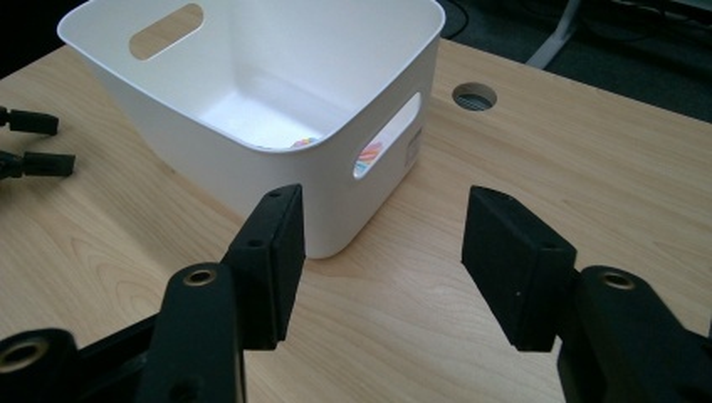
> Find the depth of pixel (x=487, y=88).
428 millimeters
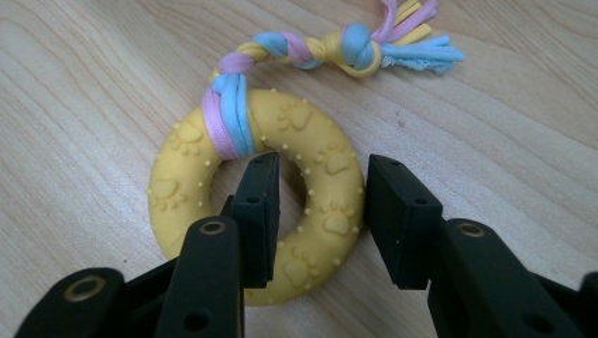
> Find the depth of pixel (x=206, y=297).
49 millimeters
